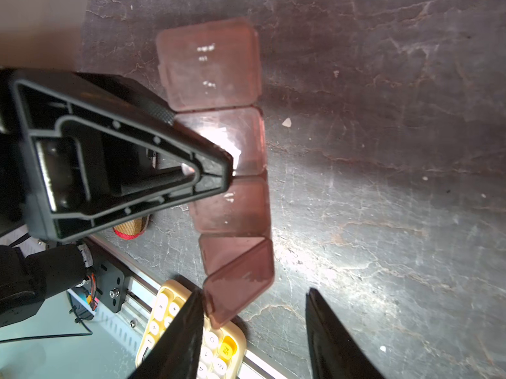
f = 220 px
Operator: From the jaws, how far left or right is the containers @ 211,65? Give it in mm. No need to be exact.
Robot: Left 15 millimetres.
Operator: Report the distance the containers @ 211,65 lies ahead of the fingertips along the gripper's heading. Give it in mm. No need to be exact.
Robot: 34 millimetres.
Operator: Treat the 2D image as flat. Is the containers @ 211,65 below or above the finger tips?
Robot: Above.
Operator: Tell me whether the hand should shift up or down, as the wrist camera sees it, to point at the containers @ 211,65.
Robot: Up.
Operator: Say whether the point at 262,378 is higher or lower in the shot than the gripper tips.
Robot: Lower.
